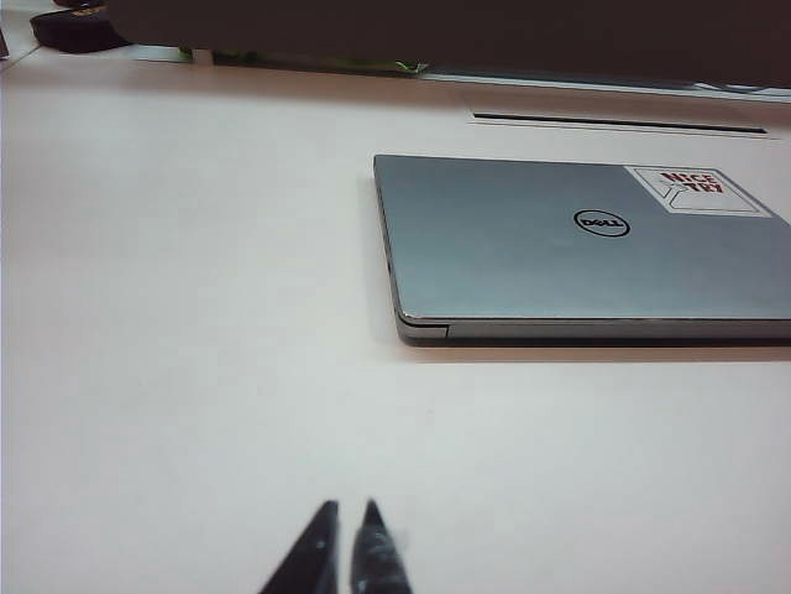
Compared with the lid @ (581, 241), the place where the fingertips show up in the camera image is lower.
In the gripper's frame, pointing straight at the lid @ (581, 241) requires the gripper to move down.
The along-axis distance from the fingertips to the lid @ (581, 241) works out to 30 centimeters.
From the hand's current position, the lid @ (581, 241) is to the right.
